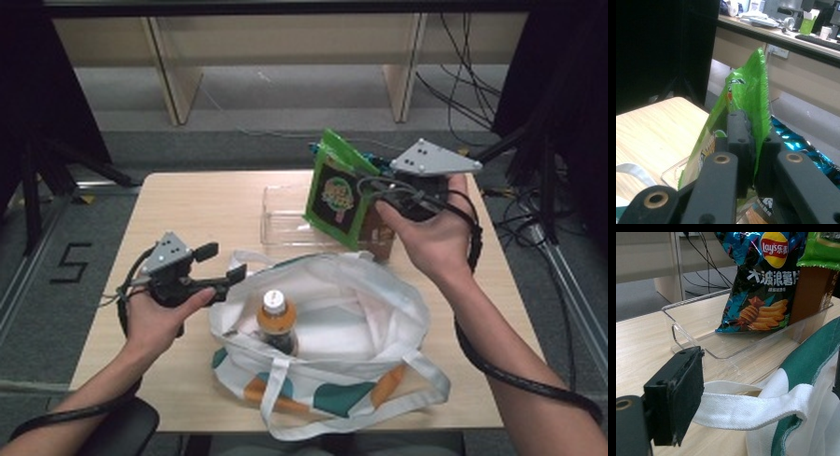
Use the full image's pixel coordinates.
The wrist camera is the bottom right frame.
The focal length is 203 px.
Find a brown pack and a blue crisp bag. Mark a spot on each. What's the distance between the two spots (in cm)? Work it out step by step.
Brown pack: pixel (808, 293), depth ≈ 33.5 cm
Blue crisp bag: pixel (762, 283), depth ≈ 32.0 cm
Difference in the image plane ≈ 7.9 cm
Depth difference = 33.5 - 32.0 = 1.5 cm
Distance = sqrt(difference in the image plane^2 + depth difference^2) = sqrt(7.9^2 + 1.5^2) = 8.0 cm
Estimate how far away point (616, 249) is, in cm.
122.0
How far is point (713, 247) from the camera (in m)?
1.604
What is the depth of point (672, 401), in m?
0.068
